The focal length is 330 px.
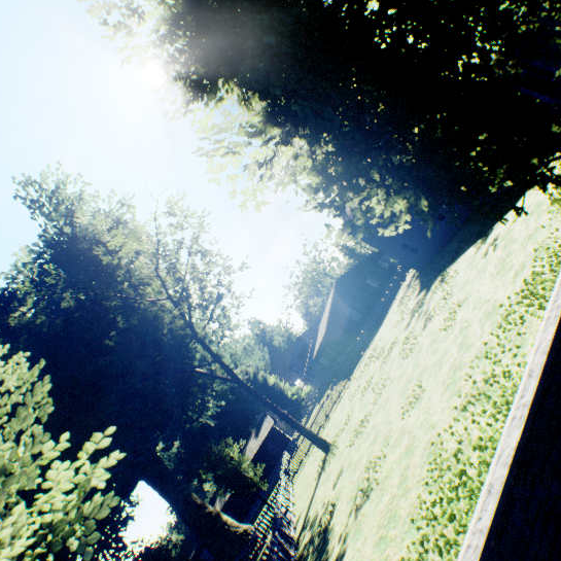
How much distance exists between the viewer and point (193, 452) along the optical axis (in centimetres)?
5807

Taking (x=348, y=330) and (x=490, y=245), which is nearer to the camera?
(x=490, y=245)

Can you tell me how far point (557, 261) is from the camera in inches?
275

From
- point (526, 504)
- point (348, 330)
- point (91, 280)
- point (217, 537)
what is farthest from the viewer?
point (348, 330)

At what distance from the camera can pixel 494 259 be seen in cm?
1118

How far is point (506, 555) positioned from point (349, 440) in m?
14.3

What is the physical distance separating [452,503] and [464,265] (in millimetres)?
11207

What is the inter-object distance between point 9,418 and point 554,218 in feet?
74.5

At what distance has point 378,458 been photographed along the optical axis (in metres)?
11.1

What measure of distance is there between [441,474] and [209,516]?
30.1 m

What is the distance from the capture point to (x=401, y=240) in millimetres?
26398

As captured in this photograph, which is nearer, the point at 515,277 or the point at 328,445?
the point at 515,277

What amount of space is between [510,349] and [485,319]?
2.34 meters

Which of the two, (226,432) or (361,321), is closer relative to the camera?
(361,321)

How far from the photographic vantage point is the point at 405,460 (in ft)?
29.8

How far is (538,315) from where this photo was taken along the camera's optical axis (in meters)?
6.45

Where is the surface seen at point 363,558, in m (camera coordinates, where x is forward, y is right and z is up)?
(8.23, 1.99, -6.58)

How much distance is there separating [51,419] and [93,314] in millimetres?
6274

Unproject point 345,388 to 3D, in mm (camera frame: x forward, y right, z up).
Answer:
(31123, 6023, -9912)

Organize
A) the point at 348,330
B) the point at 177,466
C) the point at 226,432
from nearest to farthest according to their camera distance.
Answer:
1. the point at 348,330
2. the point at 177,466
3. the point at 226,432

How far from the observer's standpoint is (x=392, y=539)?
291 inches

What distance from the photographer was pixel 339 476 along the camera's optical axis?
15.0m

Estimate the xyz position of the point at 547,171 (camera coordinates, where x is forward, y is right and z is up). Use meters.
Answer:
(3.32, 2.74, 1.13)
